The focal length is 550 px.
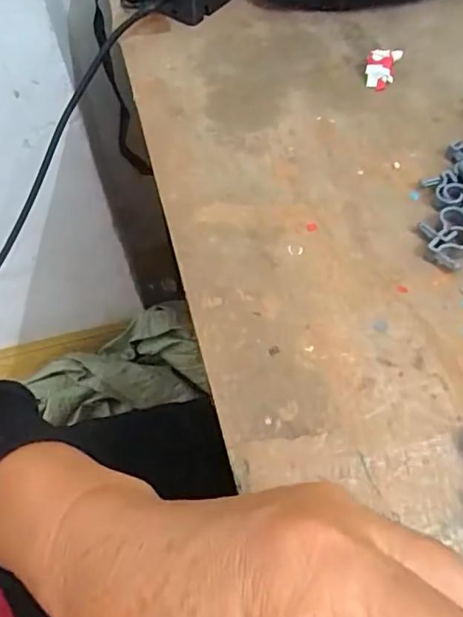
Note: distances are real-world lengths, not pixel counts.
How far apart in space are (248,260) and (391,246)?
81 millimetres

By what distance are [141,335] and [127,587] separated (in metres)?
0.773

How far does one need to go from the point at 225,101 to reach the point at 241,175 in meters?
0.075

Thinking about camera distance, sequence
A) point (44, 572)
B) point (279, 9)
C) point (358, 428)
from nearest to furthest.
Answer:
1. point (44, 572)
2. point (358, 428)
3. point (279, 9)

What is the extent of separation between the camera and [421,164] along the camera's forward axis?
0.346 meters

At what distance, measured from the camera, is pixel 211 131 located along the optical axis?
0.368 meters

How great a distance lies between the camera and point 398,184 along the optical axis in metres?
0.339

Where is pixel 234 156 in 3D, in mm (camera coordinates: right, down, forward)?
(2, -99, 354)

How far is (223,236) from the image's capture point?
0.322m

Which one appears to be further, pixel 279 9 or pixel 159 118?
pixel 279 9

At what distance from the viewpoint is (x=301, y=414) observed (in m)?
0.266

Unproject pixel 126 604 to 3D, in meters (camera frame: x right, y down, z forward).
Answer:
(-0.028, 0.077, 0.153)

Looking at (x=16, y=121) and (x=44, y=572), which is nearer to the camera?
(x=44, y=572)

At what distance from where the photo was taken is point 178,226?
1.074 ft

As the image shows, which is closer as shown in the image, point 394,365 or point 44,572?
point 44,572

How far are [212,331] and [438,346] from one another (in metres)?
0.112

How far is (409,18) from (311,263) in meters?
0.249

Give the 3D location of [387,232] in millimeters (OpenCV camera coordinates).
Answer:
(89, -44, 319)

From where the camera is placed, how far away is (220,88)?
392 millimetres

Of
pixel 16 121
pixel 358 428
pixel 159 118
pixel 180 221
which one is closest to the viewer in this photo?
pixel 358 428

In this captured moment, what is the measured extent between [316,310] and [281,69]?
200mm

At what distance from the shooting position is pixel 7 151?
2.033 feet

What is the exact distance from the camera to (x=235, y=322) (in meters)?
0.293
